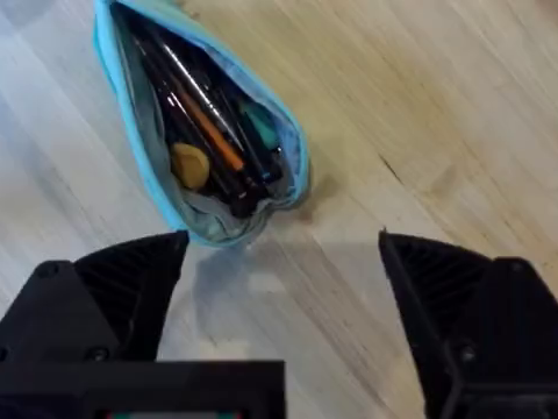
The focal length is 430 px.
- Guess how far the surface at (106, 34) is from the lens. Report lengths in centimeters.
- 27.8 centimeters
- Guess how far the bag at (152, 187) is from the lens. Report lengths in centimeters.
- 27.8 centimeters
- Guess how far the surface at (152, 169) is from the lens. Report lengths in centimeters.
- 27.7 centimeters
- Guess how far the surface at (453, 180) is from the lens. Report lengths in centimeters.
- 36.8 centimeters
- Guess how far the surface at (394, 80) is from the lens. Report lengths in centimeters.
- 37.4 centimeters
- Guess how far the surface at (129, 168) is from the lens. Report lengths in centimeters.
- 36.9 centimeters
